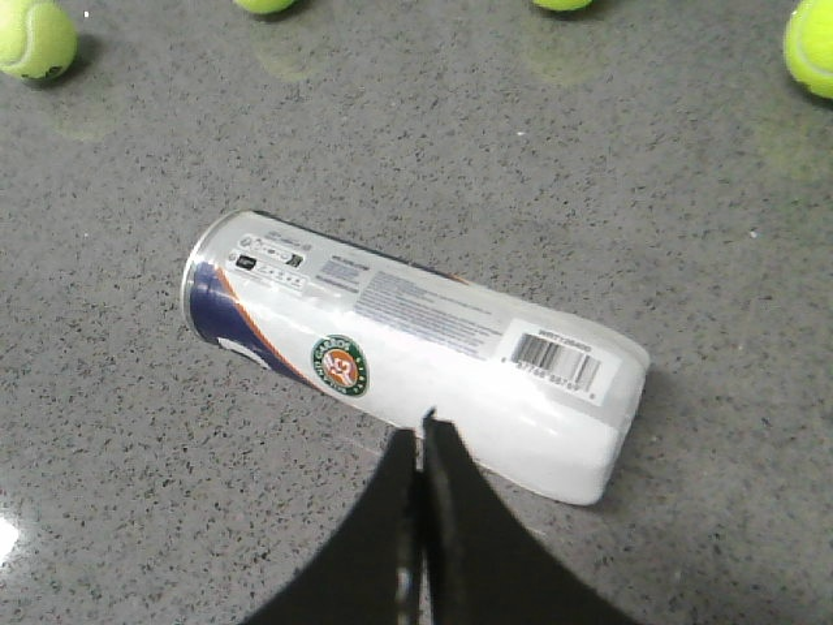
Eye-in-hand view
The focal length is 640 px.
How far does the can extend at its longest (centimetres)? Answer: Taking its longest dimension, the can measures about 21 centimeters.
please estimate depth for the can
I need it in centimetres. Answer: The distance from the camera to the can is 26 centimeters.
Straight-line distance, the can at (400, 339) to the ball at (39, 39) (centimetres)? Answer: From the can at (400, 339) to the ball at (39, 39) it is 43 centimeters.
